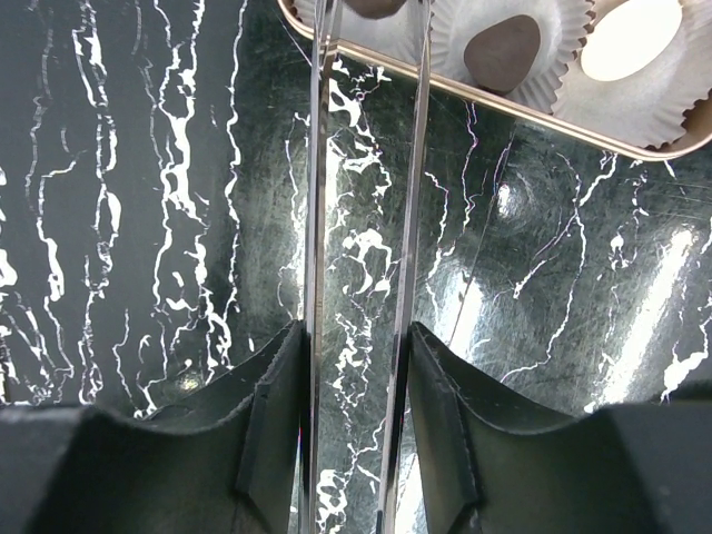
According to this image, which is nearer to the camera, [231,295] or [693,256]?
[693,256]

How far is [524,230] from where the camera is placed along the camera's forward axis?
24.0 centimetres

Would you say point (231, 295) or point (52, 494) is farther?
point (231, 295)

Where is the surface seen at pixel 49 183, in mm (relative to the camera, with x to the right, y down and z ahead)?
(-222, -63, 308)

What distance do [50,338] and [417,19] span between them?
1.213 feet

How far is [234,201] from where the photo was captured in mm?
277

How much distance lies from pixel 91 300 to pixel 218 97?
0.192m

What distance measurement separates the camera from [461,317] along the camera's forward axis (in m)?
0.265

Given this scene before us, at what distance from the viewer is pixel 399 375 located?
0.434 ft

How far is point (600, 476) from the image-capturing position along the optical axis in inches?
1.29

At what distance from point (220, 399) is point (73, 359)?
35.5cm

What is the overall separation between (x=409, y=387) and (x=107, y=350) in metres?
0.313

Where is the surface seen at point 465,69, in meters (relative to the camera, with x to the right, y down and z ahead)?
(0.050, -0.096, 0.206)

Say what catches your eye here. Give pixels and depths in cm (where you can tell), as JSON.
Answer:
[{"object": "dark brown chocolate", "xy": [373, 7]}, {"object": "tan box", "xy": [378, 58], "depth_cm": 17.3}]

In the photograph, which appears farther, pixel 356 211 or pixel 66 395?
pixel 66 395

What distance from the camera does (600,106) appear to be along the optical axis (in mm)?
206

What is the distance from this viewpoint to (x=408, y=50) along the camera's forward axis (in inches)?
7.64

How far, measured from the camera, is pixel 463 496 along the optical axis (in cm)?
6.3
